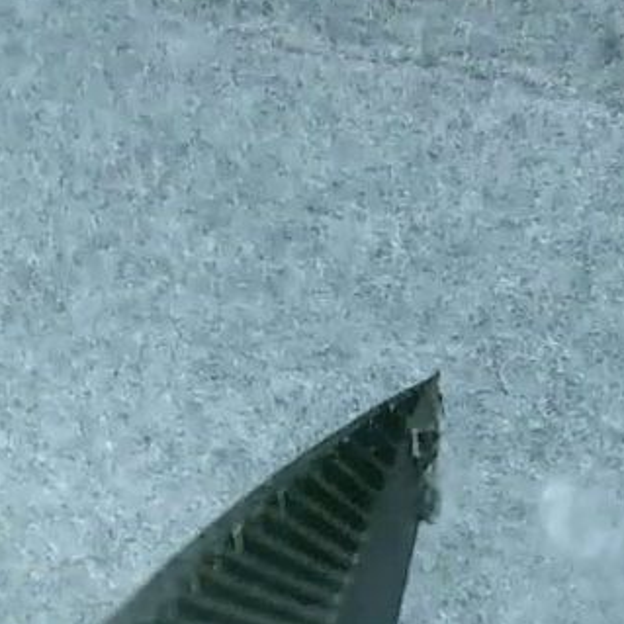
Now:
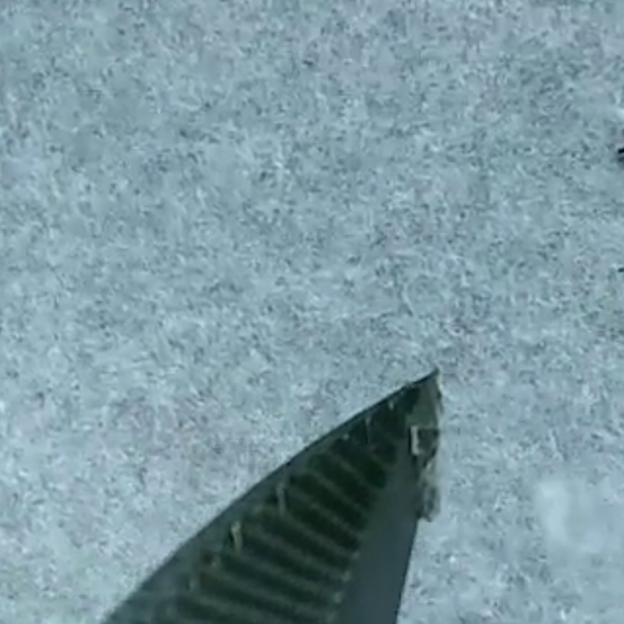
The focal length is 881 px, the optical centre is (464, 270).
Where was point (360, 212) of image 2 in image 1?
[467, 293]
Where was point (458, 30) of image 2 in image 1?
[574, 136]
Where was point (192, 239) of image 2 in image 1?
[307, 305]
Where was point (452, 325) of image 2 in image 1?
[545, 407]
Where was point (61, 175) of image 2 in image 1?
[192, 235]
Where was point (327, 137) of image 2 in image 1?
[443, 223]
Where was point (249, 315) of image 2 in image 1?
[353, 381]
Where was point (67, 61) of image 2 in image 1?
[212, 135]
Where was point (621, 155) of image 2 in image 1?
out of view
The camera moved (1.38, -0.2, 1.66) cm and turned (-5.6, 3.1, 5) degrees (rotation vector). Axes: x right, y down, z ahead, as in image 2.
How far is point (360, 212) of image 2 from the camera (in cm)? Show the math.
In image 1: (467, 293)
Lens distortion: small
Corrected for the turn = (467, 293) rotated by (5.6, -3.1, -5) degrees = (418, 209)
Disparity in x = 418 - 360 = 58 px
Pixels from centre = 418 - 464 = -46 px
Depth = (focal length * move right - pixels from centre * move ahead) / disparity = (881 * 1.38 - (-46) * 1.66) / 58 = (1215.78 - (-76.36)) / 58 = 1292.14 / 58 = 22.3 cm
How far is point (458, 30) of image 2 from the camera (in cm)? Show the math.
In image 1: (574, 136)
Lens distortion: small
Corrected for the turn = (574, 136) rotated by (5.6, -3.1, -5) degrees = (512, 40)
Disparity in x = 512 - 458 = 54 px
Pixels from centre = 512 - 464 = 48 px
Depth = (focal length * move right - pixels from centre * move ahead) / disparity = (881 * 1.38 - 48 * 1.66) / 54 = (1215.78 - 79.68) / 54 = 1136.1 / 54 = 21.0 cm
